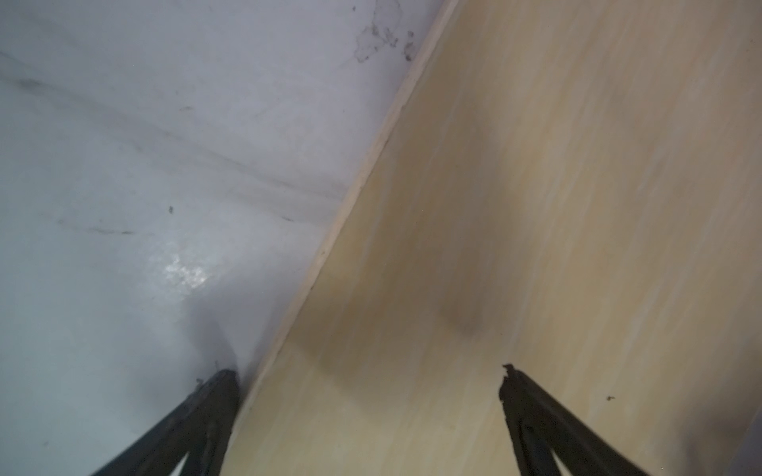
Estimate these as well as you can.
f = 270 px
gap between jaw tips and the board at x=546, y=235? 0.090 meters.
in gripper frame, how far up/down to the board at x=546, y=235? Up: 0.037 meters.
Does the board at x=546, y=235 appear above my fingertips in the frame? Yes.
